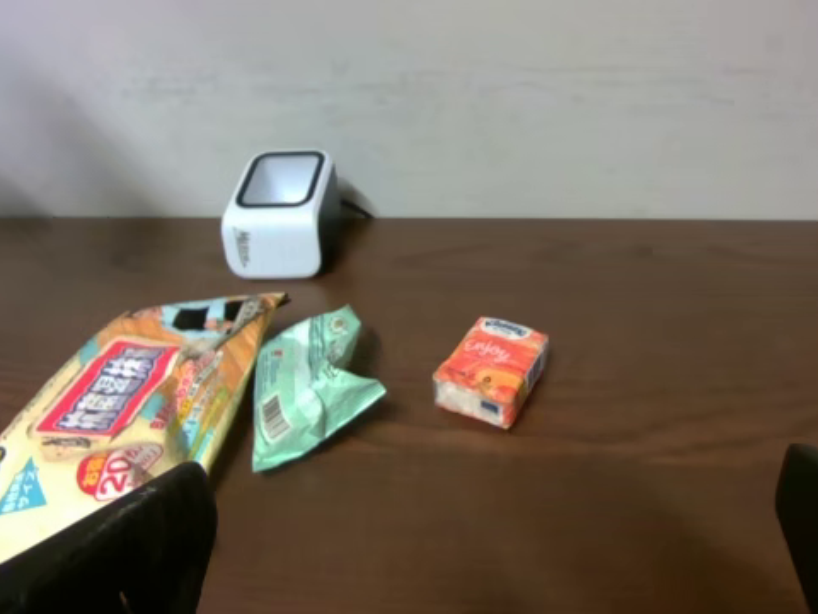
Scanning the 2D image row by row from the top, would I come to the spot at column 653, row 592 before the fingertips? No
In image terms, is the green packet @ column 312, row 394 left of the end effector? Yes
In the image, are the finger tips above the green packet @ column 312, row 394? No
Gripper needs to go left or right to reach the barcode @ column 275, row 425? Left
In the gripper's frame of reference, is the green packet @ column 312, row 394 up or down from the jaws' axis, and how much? Down by 10.4 cm
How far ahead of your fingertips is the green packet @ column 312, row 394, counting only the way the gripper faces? Approximately 18.9 cm
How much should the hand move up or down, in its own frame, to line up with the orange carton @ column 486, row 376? Down by 10.5 cm
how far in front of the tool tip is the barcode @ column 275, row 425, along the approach Approximately 18.1 cm
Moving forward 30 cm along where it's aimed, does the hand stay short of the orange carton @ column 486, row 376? No
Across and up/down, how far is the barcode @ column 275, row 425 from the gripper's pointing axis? Left by 11.8 cm; down by 11.9 cm
